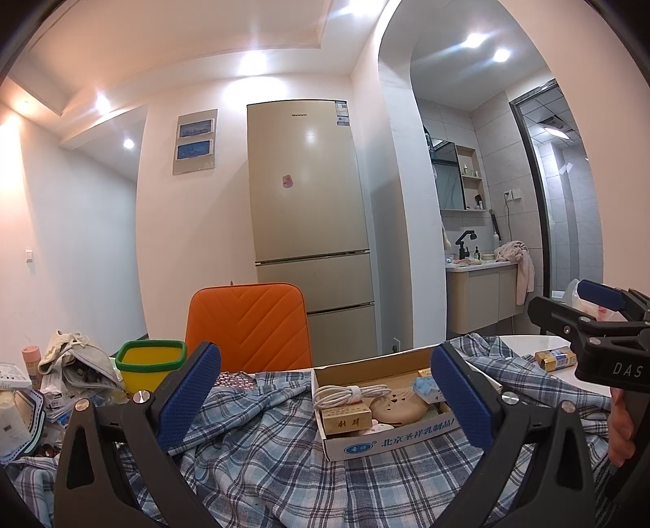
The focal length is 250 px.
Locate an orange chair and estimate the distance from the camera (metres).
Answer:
[247, 324], 0.596 metres

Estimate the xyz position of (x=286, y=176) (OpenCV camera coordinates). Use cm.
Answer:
(-16.8, -42.9, 106.9)

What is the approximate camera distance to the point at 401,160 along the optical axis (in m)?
1.247

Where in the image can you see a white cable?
(349,394)

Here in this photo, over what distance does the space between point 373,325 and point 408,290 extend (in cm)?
31.8

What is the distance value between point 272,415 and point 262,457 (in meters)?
0.101

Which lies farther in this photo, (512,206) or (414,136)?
(512,206)

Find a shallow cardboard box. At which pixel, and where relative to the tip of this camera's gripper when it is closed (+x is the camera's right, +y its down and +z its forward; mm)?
(390, 440), offset (75, 155, 95)

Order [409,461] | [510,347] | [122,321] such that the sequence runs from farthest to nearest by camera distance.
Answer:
[122,321] > [510,347] > [409,461]

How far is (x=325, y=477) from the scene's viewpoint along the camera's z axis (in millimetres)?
197

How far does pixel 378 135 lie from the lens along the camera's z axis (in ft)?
4.580

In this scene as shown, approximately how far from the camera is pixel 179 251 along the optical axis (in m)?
1.461

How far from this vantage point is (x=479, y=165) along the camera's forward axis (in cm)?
180.3

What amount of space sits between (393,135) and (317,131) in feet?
1.511

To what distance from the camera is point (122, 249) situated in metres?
2.471

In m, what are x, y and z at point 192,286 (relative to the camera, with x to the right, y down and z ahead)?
(-0.867, 0.103, 1.486)

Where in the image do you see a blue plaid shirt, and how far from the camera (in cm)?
[259,451], 23.0 cm

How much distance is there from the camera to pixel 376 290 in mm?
1713

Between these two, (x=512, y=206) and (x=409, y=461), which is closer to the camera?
(x=409, y=461)

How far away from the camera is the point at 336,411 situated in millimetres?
261

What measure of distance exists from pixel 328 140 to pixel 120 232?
2.995 m
